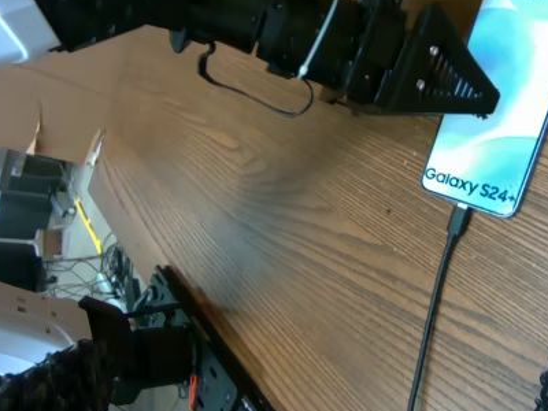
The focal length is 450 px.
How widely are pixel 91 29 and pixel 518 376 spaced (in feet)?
1.047

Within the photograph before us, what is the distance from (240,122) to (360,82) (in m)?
0.323

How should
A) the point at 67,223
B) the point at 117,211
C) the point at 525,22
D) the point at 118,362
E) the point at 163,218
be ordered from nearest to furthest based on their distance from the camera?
the point at 525,22, the point at 118,362, the point at 163,218, the point at 117,211, the point at 67,223

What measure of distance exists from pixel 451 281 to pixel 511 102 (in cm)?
13.6

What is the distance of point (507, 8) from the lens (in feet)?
0.995

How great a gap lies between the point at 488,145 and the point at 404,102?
0.089 metres

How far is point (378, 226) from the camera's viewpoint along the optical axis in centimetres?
37.6

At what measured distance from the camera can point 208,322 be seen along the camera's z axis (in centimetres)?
55.0

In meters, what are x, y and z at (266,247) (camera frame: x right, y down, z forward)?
(-0.006, 0.045, 0.490)

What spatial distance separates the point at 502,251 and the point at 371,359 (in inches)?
5.61

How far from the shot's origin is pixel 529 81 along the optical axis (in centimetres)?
28.4

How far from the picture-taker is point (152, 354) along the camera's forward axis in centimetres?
48.1

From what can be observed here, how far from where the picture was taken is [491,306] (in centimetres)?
29.1

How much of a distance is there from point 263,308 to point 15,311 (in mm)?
219

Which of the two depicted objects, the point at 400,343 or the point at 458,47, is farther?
the point at 400,343

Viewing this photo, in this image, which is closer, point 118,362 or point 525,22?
point 525,22

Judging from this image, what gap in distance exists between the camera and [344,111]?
42.7 centimetres

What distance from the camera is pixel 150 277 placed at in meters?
0.693

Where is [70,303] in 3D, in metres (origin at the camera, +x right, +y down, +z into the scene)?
(-0.180, 0.088, 0.425)

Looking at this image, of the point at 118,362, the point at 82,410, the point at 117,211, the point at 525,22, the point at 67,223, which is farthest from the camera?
the point at 67,223

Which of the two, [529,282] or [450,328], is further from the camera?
[450,328]

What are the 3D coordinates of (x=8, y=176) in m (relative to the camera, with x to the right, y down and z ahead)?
(-2.030, -0.229, 3.723)

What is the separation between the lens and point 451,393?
305 mm
